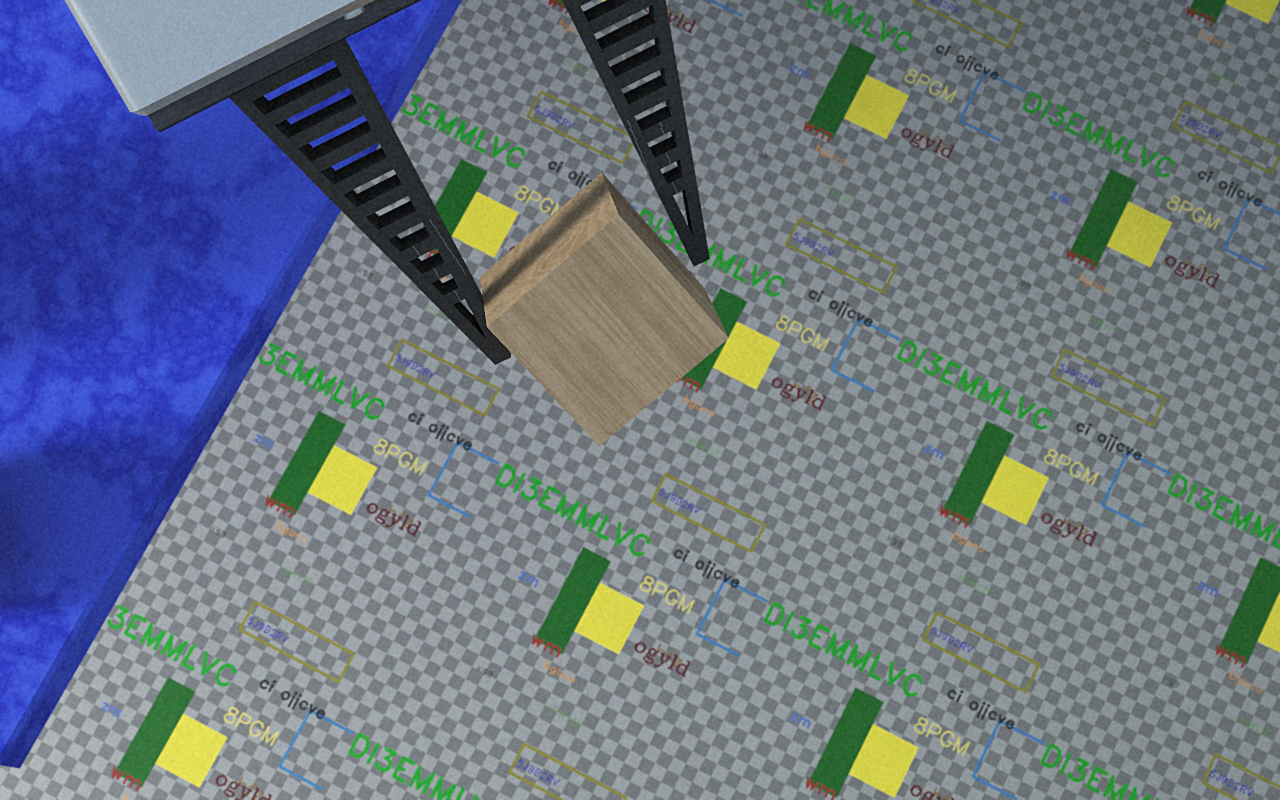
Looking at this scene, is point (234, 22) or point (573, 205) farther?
point (573, 205)

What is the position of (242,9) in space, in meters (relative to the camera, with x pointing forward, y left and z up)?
(0.433, 0.082, 0.081)

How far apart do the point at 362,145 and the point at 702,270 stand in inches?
42.53

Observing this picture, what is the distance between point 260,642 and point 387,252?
1.04 metres

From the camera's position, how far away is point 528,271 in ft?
1.55

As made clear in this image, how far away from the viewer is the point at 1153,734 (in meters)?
1.46

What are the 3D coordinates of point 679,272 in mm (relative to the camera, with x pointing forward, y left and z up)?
(482, -9, 29)

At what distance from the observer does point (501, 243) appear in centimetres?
153.7

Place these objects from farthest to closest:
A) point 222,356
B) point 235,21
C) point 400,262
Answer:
1. point 222,356
2. point 400,262
3. point 235,21

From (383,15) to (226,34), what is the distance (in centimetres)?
3.5

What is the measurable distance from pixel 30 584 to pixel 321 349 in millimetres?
703

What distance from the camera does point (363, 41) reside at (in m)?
0.88

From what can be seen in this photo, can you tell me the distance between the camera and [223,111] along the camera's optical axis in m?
0.87

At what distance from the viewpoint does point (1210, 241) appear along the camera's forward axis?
5.053 ft

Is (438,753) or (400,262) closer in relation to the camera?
(400,262)

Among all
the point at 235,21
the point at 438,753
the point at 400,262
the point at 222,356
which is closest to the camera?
the point at 235,21

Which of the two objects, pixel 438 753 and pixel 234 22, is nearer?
pixel 234 22

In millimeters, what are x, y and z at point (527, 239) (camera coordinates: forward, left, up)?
(495, 27, 38)

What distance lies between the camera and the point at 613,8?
1.496ft

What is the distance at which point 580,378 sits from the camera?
18.51 inches

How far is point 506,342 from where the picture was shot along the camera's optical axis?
1.527 ft

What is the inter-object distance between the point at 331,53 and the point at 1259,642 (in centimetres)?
116.8

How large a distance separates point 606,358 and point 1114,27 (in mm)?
1198
